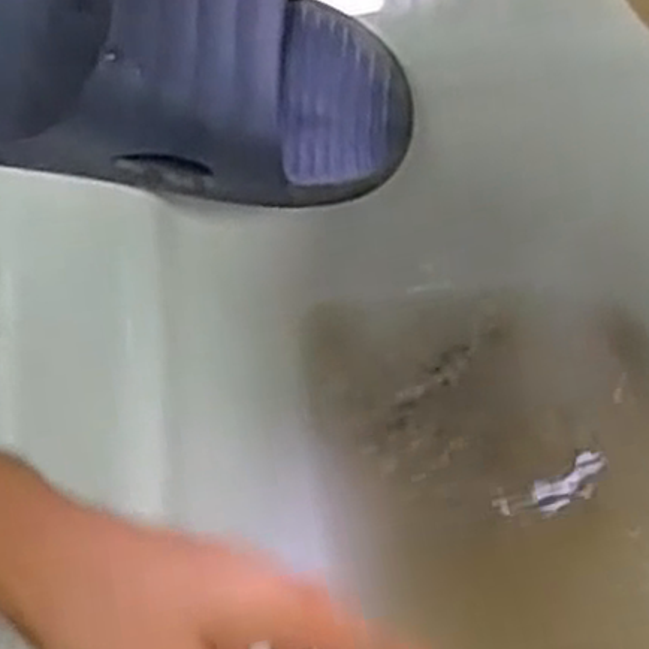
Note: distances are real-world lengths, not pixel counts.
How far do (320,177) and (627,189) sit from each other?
182 millimetres

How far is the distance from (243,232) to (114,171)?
10.2 cm

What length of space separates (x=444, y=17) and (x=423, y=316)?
0.16m

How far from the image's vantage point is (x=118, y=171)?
50.3 cm

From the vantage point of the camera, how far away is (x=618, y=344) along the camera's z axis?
1.976 ft

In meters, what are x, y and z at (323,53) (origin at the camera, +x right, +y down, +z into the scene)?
(0.000, -0.127, 0.527)

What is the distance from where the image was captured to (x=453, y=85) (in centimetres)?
58.0

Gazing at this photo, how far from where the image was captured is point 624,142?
585 mm

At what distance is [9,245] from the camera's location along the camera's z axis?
0.53 metres

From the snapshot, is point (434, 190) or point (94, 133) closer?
point (94, 133)

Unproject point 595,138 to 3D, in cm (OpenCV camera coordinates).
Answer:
(14.2, -9.7, 58.8)

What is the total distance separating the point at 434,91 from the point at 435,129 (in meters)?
0.02

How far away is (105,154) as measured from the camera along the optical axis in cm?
49.5

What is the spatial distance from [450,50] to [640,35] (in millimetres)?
94

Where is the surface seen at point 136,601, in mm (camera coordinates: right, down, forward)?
(-55, 81, 321)

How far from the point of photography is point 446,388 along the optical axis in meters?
0.61

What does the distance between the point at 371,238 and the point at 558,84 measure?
0.12m

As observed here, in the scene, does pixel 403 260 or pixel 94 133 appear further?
pixel 403 260

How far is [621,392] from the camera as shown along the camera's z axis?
60.0 centimetres

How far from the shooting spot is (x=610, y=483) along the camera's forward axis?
1.948 feet
